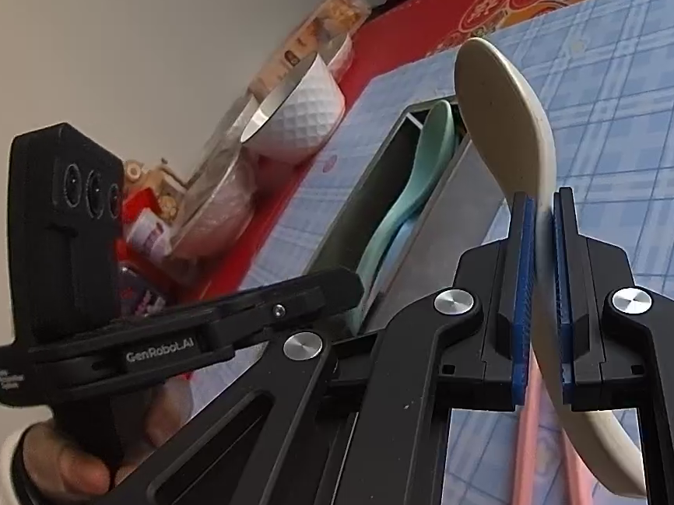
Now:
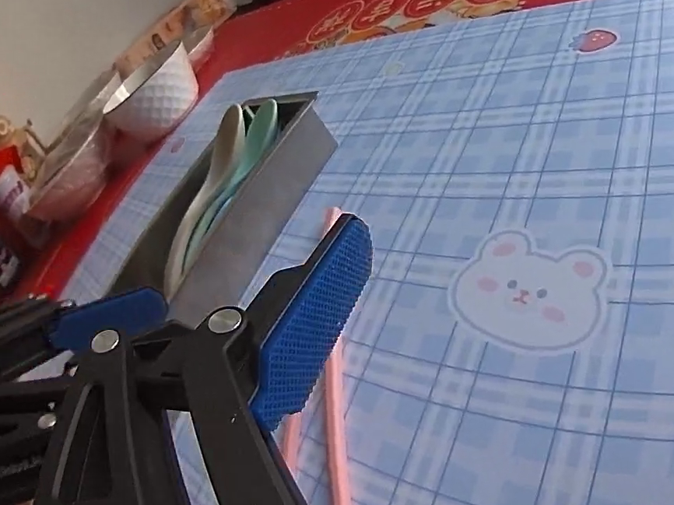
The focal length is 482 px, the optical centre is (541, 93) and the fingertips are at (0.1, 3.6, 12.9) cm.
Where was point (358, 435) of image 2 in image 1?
out of view
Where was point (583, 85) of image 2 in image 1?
out of view
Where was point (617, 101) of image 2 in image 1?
out of view
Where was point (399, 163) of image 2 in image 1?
[617, 158]
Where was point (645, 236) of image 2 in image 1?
out of view
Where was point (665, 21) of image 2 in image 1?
out of view
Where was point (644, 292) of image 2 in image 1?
out of view
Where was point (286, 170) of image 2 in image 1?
[474, 183]
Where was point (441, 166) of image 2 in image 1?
out of view
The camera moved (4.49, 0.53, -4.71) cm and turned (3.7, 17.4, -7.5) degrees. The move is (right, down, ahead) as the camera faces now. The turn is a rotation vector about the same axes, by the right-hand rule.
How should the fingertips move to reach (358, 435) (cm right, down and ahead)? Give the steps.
In image 1: out of view, so can't triangulate
Depth ≈ 14.2 cm
Right of the camera ≈ -7.1 cm
Down from the camera ≈ 13.3 cm
Offset = (right, down, depth) − fingertips = (-7.1, 13.3, 14.2) − (0.1, 3.6, 12.9) = (-7.2, 9.7, 1.3) cm
Between the fingers? no
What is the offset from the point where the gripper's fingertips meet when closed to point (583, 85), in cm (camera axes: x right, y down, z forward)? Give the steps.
In image 1: out of view, so can't triangulate
Depth ≈ 27.2 cm
Right of the camera = (x − centre x) × depth / focal length = (583 − 541) × 27.2 / 482 = 2.4 cm
Down from the camera = (y − centre y) × depth / focal length = (85 − 93) × 27.2 / 482 = -0.5 cm
Offset = (right, down, depth) − fingertips = (2.4, -0.5, 27.2) − (0.1, 3.6, 12.9) = (2.3, -4.1, 14.3) cm
Between the fingers? no
